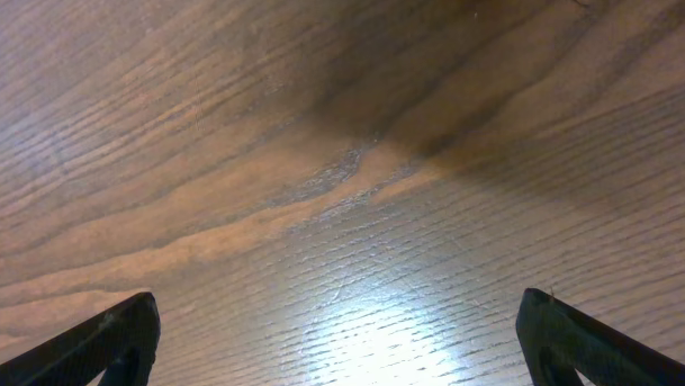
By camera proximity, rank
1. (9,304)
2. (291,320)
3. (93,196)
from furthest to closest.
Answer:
(9,304)
(93,196)
(291,320)

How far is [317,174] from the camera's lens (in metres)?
0.182

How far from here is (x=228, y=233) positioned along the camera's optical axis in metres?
0.195

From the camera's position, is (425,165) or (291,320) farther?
(291,320)

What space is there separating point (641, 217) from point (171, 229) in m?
0.225

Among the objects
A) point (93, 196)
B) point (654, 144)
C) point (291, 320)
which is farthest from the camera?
point (93, 196)

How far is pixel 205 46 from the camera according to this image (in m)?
0.192

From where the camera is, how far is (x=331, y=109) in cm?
17.8

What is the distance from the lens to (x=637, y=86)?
148 mm

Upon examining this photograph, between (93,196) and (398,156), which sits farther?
(93,196)

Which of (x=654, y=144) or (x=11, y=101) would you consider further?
(x=11, y=101)

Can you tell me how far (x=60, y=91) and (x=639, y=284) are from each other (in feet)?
1.040

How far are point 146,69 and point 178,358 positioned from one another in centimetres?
16.5

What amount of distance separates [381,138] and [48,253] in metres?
0.220

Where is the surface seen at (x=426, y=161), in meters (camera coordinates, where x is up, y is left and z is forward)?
(0.015, -0.039, 0.169)

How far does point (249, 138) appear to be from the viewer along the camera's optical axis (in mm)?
189

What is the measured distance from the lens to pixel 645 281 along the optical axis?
0.497 ft

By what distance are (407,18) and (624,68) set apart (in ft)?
0.301

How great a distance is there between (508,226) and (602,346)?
99 millimetres

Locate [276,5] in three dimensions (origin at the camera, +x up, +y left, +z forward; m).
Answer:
(0.095, 0.034, 0.181)

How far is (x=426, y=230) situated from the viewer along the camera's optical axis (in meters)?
0.171

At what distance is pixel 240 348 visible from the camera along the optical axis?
0.197 m

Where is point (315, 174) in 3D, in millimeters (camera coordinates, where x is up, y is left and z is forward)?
(9, 13, 182)
